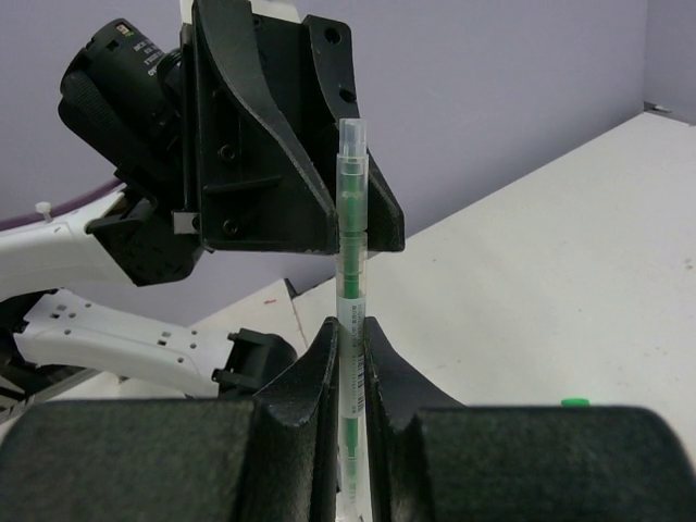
Operator: How distant is the green pen at pixel (350, 271) from the spot at pixel (333, 39)?
Robot: Somewhere around 0.118 m.
Operator: Verify: the spot at pixel (37, 244) has smaller depth from the camera than the green pen at pixel (350, 271). Reply YES or NO.
Robot: NO.
Operator: Which lies at a shorter distance from the camera: the spot at pixel (355, 131) or the spot at pixel (613, 92)?
Robot: The spot at pixel (355, 131) is in front.
